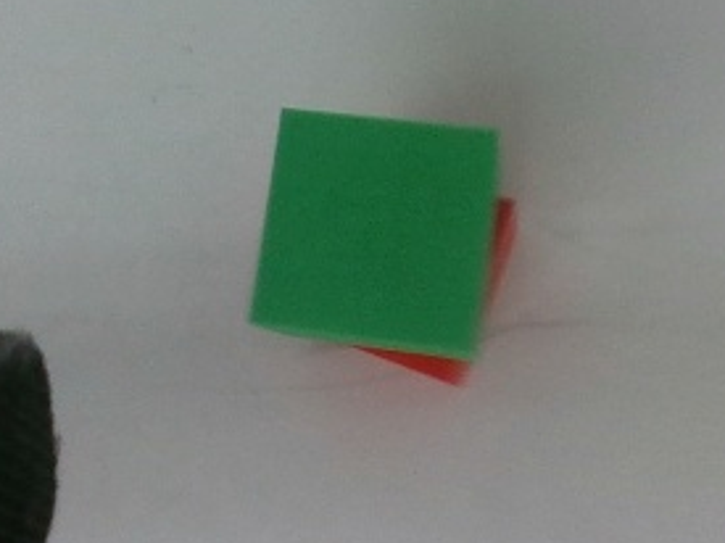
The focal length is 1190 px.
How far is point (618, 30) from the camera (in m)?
0.379
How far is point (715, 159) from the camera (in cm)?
36.4
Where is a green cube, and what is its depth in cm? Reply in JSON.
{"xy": [380, 201], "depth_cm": 26.8}
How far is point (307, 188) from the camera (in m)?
0.271
